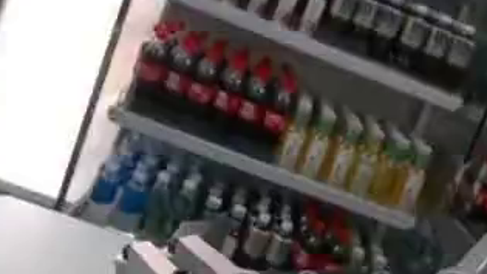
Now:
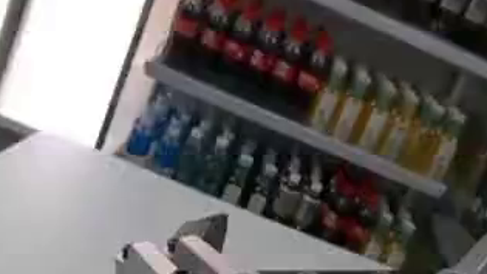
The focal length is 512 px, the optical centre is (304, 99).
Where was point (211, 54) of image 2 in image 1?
[175, 97]
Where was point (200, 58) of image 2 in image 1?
[164, 101]
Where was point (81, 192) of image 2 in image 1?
[36, 258]
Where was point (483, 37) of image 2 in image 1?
[443, 71]
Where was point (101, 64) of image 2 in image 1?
[65, 108]
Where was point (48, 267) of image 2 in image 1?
out of view
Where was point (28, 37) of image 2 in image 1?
out of view
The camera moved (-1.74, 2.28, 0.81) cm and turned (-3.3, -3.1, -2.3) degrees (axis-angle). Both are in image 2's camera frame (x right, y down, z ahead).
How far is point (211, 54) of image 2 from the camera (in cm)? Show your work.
Match in image 1: (175, 97)
Lens distortion: small
With the camera's turn undone = (175, 97) rotated by (3.3, 3.1, 2.3) degrees = (205, 63)
Parallax in y = 63 - 54 = 9 px, too small to triangulate
Depth by eye ≈ 139.0 cm
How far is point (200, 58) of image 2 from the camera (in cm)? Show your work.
Match in image 1: (164, 101)
Lens distortion: small
With the camera's turn undone = (164, 101) rotated by (3.3, 3.1, 2.3) degrees = (194, 67)
Parallax in y = 67 - 58 = 9 px, too small to triangulate
Depth by eye ≈ 139.4 cm
